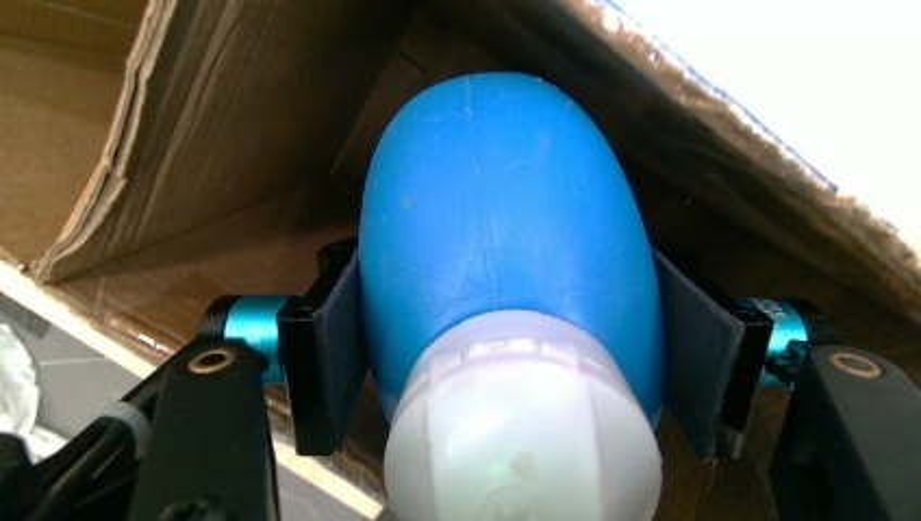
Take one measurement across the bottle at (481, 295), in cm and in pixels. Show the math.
Real size ≈ 5.7 cm
Edges: (362, 297), (657, 294)
Apparent size = sqrt((657 - 362)^2 + (297 - 294)^2) = 295 px
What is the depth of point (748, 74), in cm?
21.4
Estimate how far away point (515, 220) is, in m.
0.08
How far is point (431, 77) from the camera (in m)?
0.22
